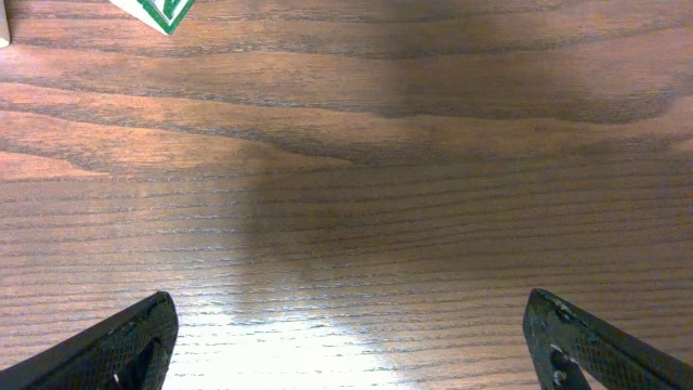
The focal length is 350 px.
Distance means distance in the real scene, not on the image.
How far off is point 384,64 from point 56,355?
0.143m

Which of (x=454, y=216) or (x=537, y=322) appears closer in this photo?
(x=537, y=322)

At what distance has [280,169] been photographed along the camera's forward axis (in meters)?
0.149

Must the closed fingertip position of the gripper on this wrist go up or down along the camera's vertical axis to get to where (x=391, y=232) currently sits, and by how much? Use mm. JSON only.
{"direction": "up", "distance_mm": 19}

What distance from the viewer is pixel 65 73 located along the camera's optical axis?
0.151 metres

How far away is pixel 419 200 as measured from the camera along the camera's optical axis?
14.8 cm

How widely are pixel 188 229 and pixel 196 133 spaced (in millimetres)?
41

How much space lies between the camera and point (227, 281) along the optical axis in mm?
144

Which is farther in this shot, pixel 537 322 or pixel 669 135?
pixel 669 135

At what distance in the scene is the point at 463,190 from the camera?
149 mm

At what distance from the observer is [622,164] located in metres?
0.151

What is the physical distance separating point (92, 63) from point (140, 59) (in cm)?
2.1

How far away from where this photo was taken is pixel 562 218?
0.148 meters

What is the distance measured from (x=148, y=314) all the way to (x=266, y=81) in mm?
105

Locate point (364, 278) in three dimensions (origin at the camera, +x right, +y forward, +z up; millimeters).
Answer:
(9, 145, -35)

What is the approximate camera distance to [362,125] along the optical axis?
0.151 m

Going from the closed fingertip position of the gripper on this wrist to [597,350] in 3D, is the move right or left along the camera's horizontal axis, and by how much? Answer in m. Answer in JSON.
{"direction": "right", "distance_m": 0.051}

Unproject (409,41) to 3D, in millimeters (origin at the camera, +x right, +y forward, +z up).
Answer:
(29, 155, 67)

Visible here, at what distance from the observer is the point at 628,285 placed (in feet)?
0.478

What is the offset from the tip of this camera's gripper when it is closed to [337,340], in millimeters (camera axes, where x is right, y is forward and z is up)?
(-2, 47, -25)

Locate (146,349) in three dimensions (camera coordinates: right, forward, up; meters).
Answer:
(-0.046, 0.082, -0.037)

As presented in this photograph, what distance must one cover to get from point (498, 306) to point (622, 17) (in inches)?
5.55

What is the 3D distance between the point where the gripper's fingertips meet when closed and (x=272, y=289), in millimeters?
57

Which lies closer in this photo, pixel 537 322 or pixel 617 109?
pixel 537 322

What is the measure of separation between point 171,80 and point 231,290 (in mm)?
94
